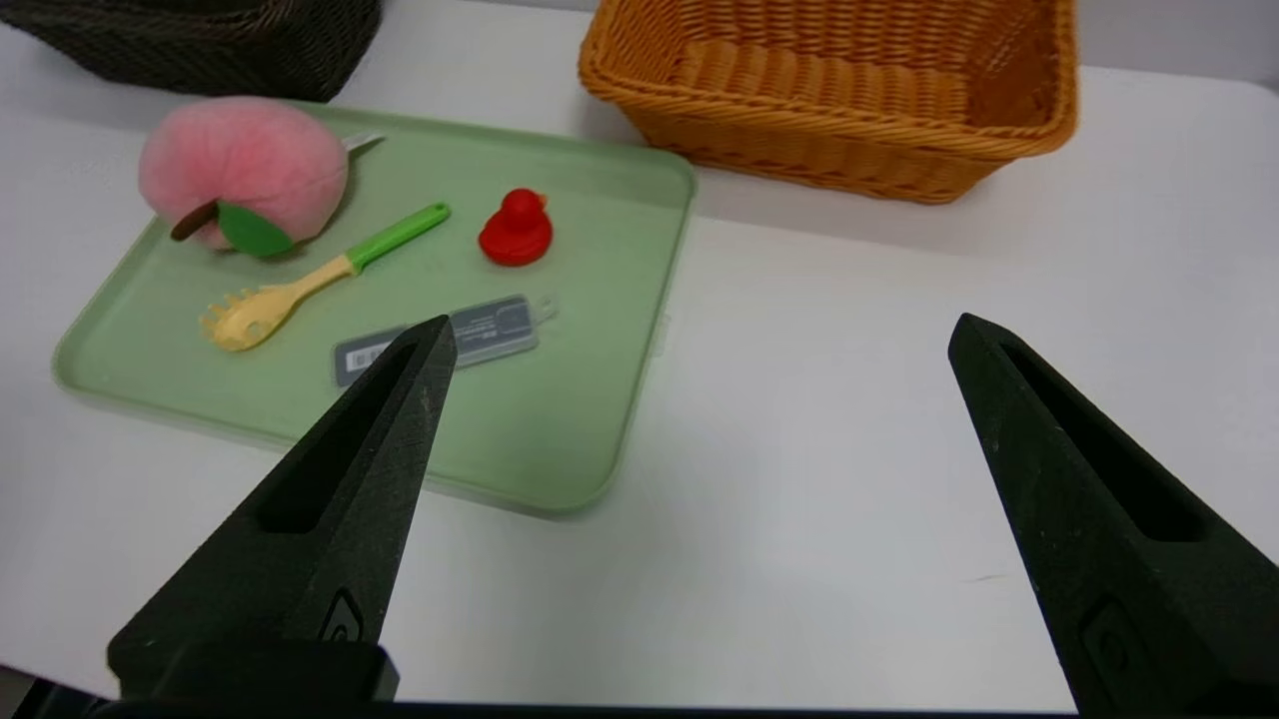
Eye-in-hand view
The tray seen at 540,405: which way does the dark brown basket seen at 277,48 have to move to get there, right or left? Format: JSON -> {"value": "right"}
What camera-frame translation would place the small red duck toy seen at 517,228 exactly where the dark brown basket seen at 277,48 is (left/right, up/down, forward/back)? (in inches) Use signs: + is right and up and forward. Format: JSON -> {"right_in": -7.0, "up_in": 5.4, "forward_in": 1.6}
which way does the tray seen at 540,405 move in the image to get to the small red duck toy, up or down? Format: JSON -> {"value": "up"}
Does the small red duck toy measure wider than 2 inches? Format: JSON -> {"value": false}
